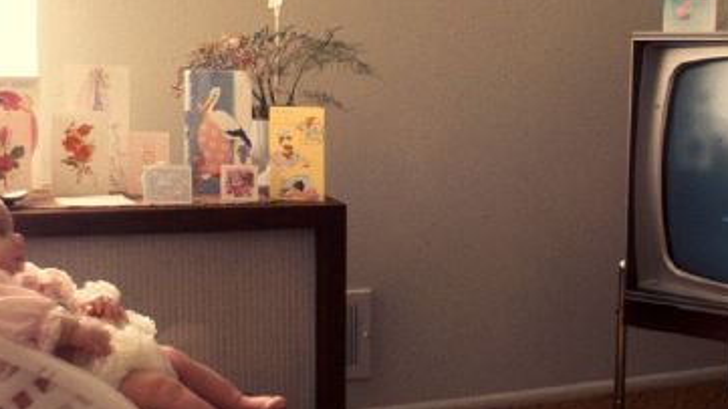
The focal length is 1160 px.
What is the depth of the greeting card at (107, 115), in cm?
217.2
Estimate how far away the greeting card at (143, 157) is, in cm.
220.7
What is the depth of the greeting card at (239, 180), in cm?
215.0
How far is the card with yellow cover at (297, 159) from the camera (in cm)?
218.9
